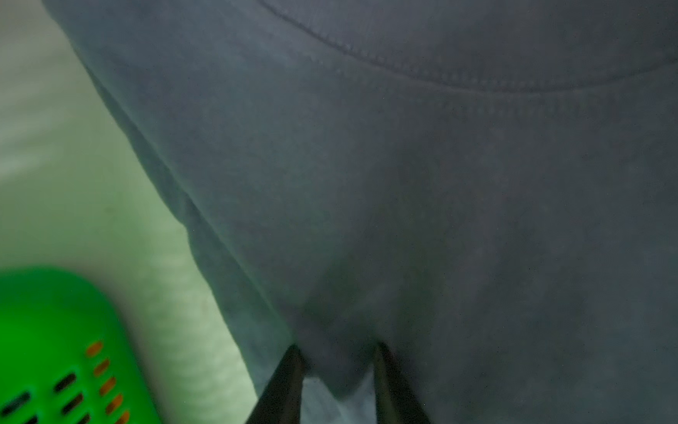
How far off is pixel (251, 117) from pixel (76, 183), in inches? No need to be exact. Roughly 3 in.
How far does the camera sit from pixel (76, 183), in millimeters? Roughly 100 mm.
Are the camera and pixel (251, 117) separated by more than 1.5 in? Yes.
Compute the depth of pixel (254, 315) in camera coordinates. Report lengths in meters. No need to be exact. Roughly 0.10 m.
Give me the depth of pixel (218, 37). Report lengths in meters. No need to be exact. Roughly 0.08 m.
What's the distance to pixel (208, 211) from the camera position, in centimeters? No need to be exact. Roughly 9 cm.
